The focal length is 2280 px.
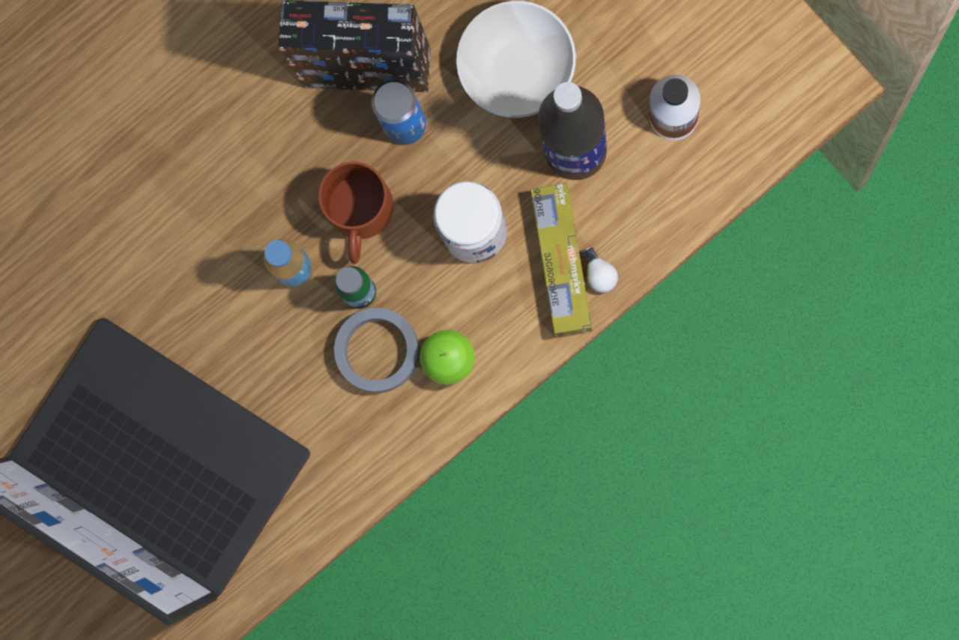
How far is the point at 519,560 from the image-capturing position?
354.7 centimetres

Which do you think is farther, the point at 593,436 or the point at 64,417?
the point at 593,436

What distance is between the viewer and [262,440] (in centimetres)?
276.8

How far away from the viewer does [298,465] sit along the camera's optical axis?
9.058ft

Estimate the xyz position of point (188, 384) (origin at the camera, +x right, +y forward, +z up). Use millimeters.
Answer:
(-355, 2783, -79)

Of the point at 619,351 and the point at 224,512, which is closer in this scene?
the point at 224,512

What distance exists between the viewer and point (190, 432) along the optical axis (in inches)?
109.27

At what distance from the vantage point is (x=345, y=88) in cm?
281.8

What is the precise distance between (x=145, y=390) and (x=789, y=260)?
3.954ft

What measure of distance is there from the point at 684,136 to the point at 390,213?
370 millimetres

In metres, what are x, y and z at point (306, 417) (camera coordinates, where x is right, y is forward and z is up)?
(-0.211, 2.780, -0.119)

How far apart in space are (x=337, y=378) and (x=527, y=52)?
1.526 ft

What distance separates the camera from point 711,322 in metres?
3.57

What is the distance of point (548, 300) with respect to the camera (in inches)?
109.29

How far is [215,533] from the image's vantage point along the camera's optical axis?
2757 millimetres

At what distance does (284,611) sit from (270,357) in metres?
0.87

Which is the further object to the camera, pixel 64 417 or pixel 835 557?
pixel 835 557

